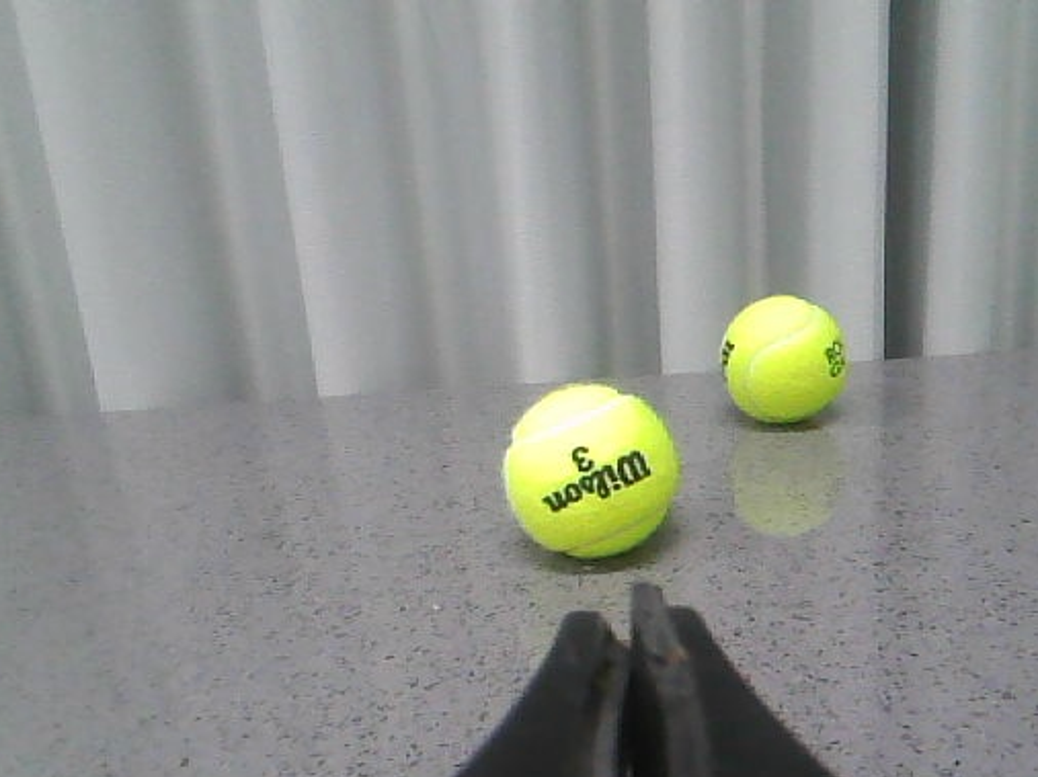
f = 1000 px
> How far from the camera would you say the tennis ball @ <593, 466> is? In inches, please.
14.3 inches.
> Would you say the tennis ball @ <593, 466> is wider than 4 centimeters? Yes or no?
Yes.
